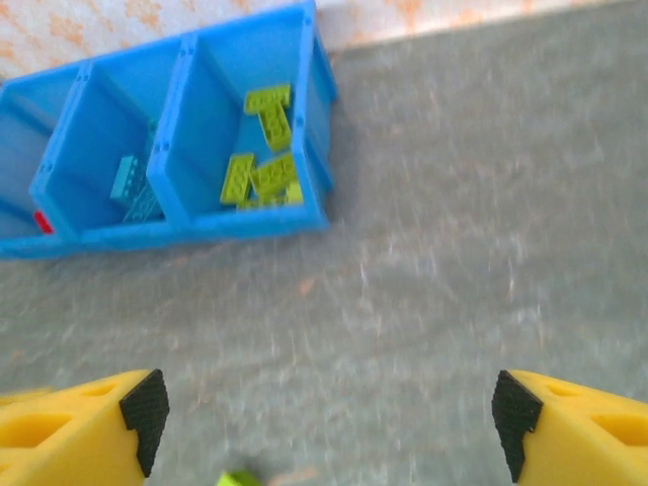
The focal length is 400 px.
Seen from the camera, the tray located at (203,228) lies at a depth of 16 in.
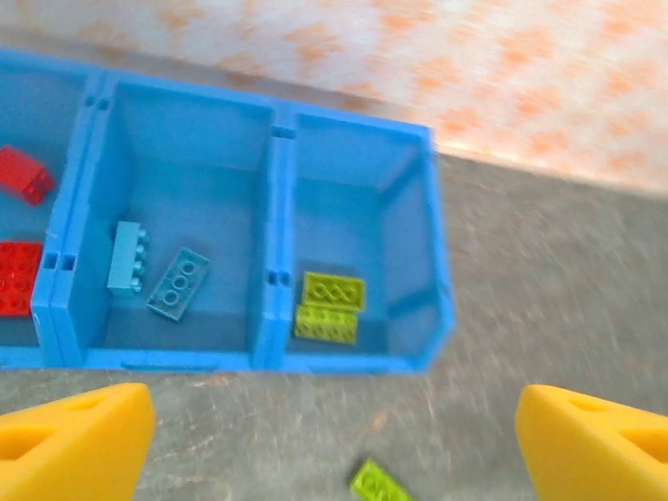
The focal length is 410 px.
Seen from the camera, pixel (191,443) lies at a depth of 14 in.
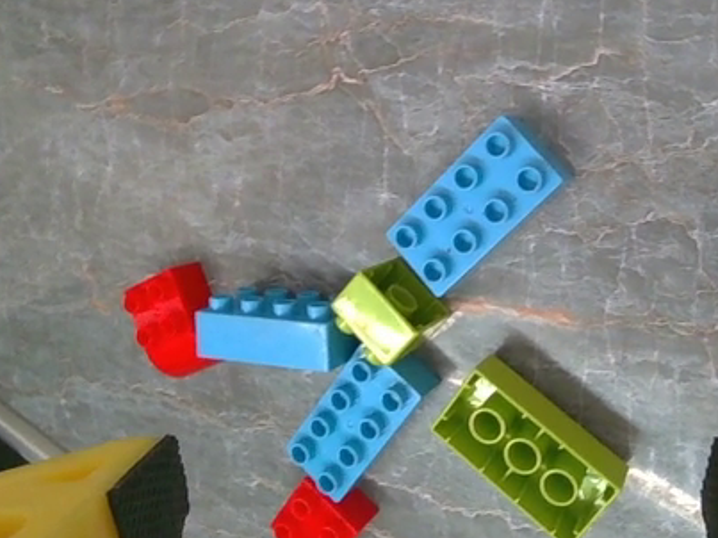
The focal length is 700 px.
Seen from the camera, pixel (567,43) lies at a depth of 9 in.
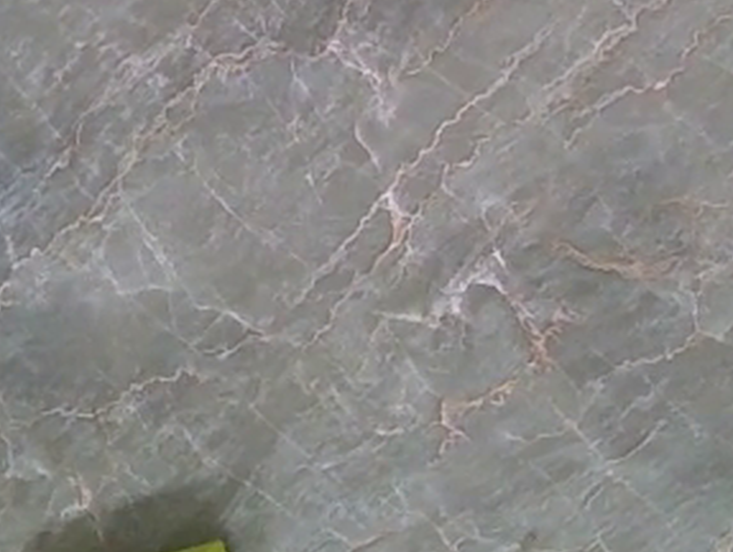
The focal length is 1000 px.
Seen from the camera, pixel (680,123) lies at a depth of 10 in.
